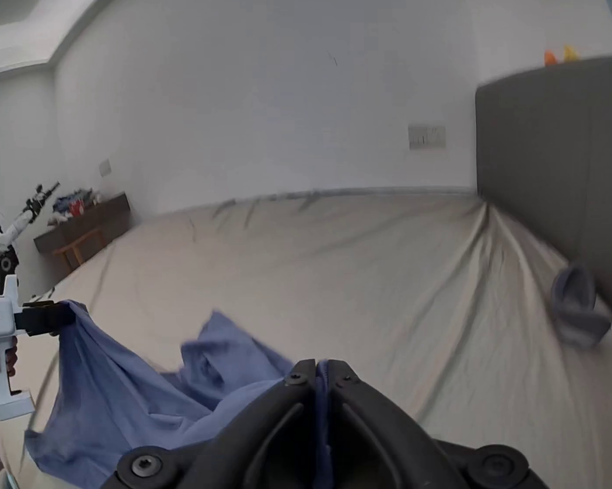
Between the point at (124, 297) and the point at (300, 224), the one that comes first in depth is the point at (124, 297).
Along the camera's viewing axis, the point at (528, 361) is 23.2 cm out.
The camera sees the point at (219, 60) at a depth of 102.9 cm.
Measured in 3D, the distance from the point at (219, 60) to the point at (417, 214) is 123.2 cm.
The point at (165, 404) and the point at (300, 224) sit about 69.1 cm from each other.
The distance from the camera to the point at (417, 214) is 79.4 cm.
